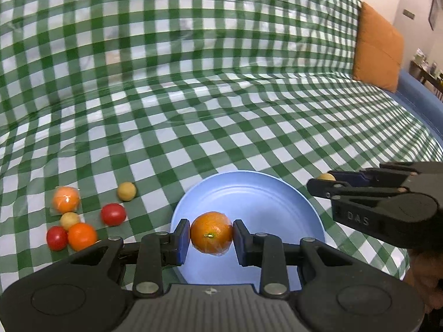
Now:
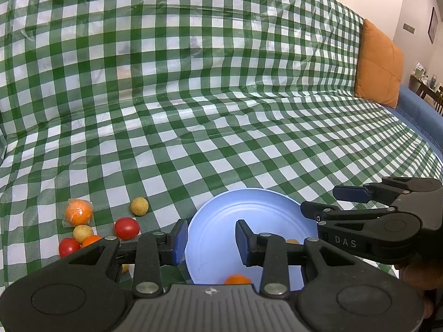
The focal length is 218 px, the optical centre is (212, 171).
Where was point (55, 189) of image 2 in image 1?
[44, 178]
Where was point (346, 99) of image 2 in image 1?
[344, 81]
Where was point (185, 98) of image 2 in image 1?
[176, 81]
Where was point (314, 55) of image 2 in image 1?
[310, 36]
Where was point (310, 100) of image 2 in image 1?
[306, 81]
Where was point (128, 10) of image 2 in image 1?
out of view
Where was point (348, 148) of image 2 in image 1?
[346, 130]
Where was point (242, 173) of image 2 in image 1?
[234, 155]
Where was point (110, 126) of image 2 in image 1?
[100, 111]
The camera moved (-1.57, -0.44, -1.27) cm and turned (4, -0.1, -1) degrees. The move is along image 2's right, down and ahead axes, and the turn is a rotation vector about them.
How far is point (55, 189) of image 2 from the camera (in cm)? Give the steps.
Same point in image 1: (44, 178)
Lens distortion: too large to triangulate
Estimated depth ≈ 28.9 cm
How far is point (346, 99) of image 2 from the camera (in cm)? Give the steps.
Same point in image 1: (344, 81)
Lens distortion: too large to triangulate
Estimated depth ≈ 75.8 cm
